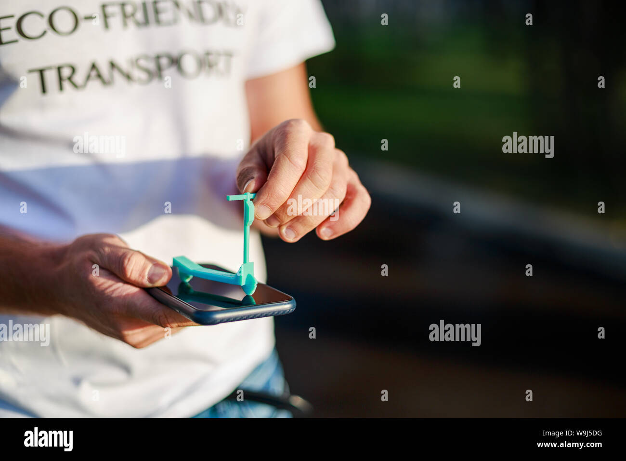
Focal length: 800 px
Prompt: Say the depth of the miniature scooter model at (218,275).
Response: about 69.2 centimetres

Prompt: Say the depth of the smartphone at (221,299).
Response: about 68.1 centimetres

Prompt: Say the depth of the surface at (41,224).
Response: about 73.9 centimetres

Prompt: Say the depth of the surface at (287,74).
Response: about 87.4 centimetres

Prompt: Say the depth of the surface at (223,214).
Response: about 82.3 centimetres

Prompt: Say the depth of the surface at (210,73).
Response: about 79.7 centimetres

